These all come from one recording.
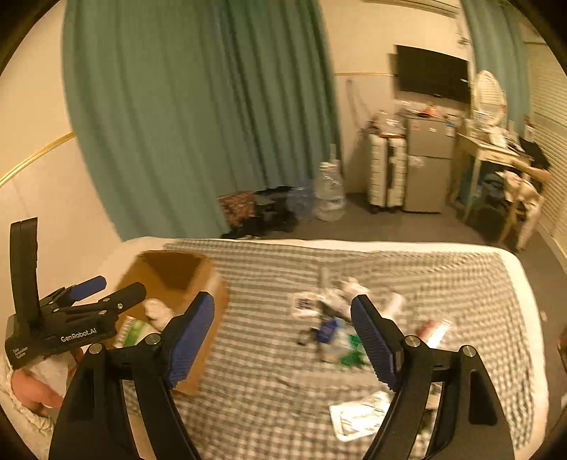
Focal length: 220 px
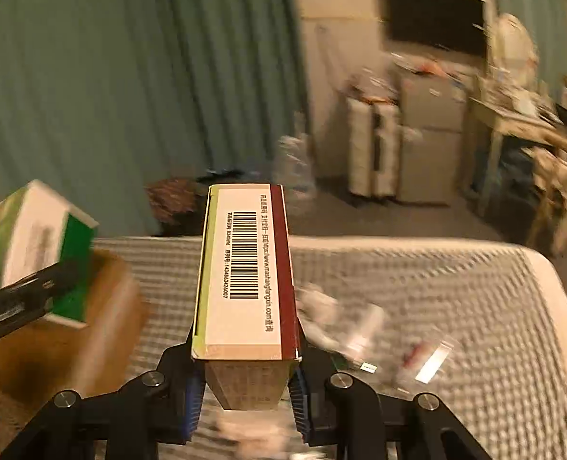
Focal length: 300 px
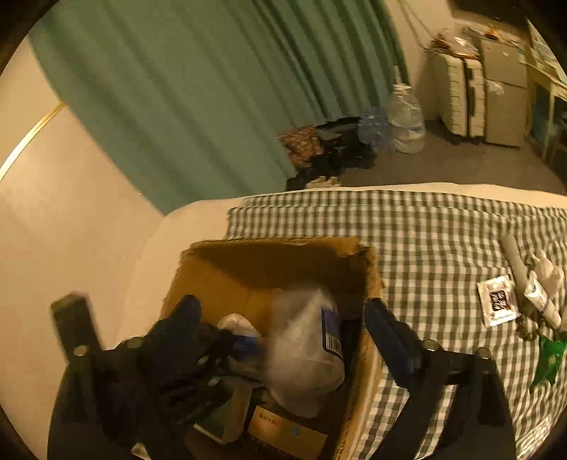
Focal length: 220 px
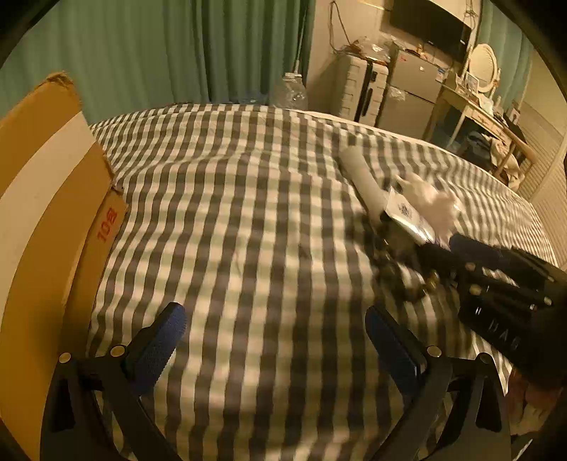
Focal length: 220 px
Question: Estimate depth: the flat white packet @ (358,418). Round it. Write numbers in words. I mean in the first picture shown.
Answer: Nine inches.

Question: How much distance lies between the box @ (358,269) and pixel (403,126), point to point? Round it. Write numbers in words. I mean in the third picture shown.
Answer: Forty-nine inches.

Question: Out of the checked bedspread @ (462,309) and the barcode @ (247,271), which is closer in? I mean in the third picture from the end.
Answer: The barcode.

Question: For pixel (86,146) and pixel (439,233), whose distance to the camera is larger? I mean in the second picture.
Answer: Pixel (439,233).

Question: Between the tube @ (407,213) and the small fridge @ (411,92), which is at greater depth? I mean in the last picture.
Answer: The small fridge.

